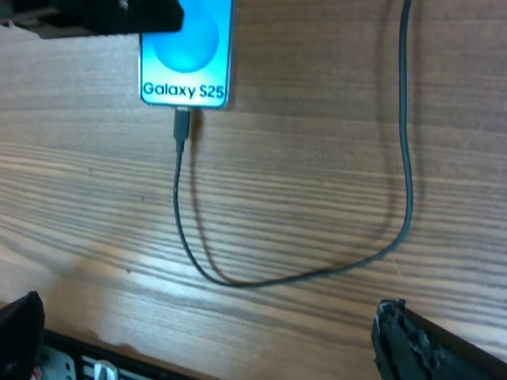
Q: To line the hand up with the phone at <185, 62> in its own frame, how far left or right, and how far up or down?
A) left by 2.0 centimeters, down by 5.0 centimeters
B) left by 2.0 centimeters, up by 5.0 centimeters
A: B
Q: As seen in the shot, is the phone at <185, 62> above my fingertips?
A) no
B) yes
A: B
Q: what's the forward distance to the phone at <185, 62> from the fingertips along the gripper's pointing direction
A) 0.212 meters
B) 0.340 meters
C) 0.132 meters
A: A
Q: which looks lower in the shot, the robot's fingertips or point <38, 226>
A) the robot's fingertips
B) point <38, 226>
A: A
